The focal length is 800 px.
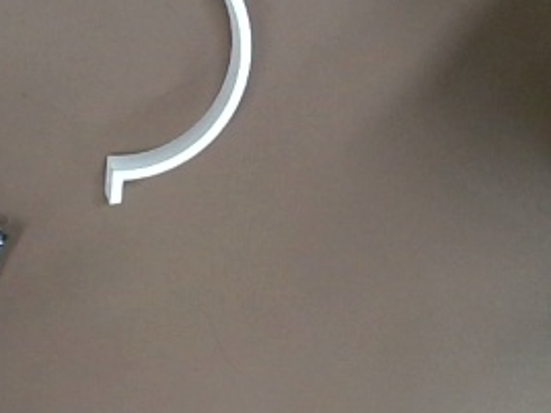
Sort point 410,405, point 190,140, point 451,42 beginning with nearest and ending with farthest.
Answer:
point 190,140, point 451,42, point 410,405

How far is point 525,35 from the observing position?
566mm

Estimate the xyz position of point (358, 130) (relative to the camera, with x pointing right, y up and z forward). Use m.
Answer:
(0.055, 0.051, 0.558)

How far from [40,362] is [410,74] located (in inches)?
12.82

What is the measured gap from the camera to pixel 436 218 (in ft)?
1.970

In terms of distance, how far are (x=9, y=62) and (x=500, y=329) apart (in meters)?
0.426

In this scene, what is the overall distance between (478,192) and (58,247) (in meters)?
0.303

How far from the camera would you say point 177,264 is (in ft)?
1.824

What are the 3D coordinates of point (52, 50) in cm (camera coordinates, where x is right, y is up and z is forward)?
(-13.7, 9.6, 47.9)

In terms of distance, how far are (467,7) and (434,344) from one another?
0.256 m

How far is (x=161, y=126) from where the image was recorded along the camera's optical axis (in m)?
0.516

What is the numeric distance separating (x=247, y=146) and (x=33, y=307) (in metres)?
0.185

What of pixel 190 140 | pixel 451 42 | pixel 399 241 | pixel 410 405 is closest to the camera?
pixel 190 140

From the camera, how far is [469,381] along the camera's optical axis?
2.184ft

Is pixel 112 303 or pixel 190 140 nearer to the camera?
pixel 190 140

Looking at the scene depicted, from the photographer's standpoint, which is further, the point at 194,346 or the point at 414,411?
the point at 414,411

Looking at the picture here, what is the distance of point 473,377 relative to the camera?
0.665 meters

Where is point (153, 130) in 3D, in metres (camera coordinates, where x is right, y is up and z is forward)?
(-0.080, 0.049, 0.516)

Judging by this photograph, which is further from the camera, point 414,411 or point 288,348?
point 414,411

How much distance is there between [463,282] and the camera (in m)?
0.628

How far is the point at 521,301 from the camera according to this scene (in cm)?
64.9

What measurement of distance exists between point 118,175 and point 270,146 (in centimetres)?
10.6

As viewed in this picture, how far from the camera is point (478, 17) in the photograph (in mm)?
551
